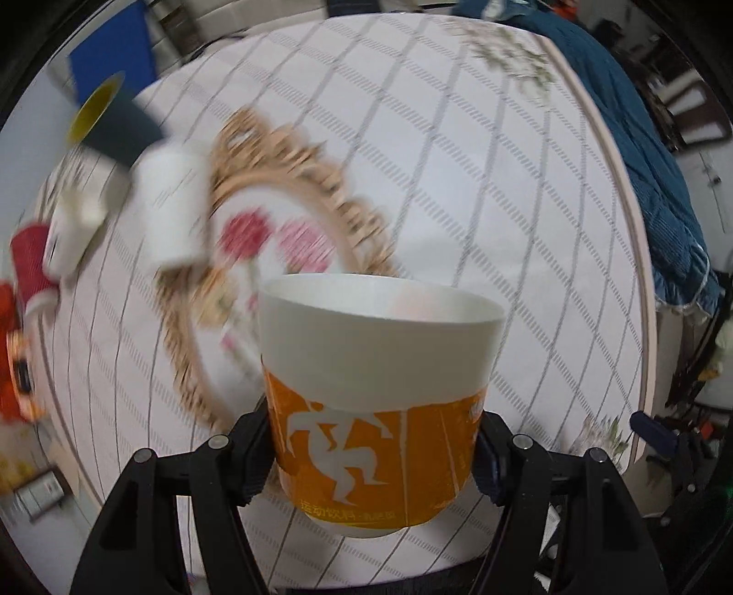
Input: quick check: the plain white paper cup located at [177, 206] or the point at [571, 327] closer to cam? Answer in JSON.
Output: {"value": "plain white paper cup located at [177, 206]"}
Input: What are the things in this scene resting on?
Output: They are on a table with a white cover decorated with crisscross lines and flowers.
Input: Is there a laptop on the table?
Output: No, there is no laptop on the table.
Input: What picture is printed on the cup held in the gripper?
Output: It shows a white figure that looks like a person in motion.
